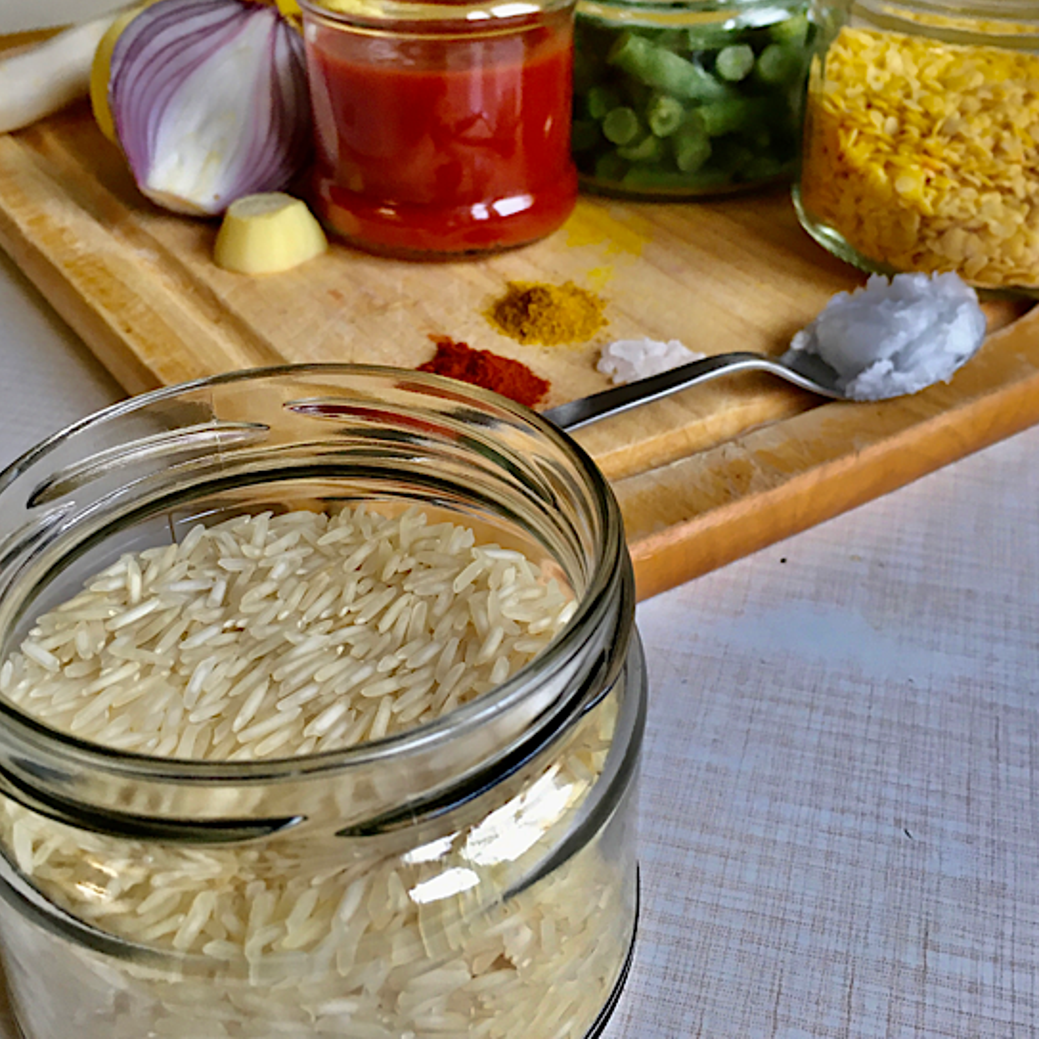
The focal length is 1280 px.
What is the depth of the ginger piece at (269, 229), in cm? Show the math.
Edges: (215, 241), (327, 241)
Real span ≈ 2.7 cm
Apparent span = 327 - 215 = 112 px
Depth = focal length × real span / apparent span = 1280 × 2.7 / 112 = 30.9 cm
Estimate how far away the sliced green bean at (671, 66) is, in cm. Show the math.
Edges: (615, 42), (722, 96)
Real span ≈ 3.0 cm
Apparent span = √((722 - 615)² + (96 - 42)²) = 120 px
Depth = focal length × real span / apparent span = 1280 × 3.0 / 120 = 32.0 cm
